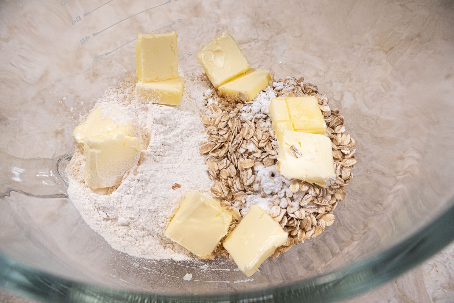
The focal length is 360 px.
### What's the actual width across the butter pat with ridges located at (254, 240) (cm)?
3.6 cm.

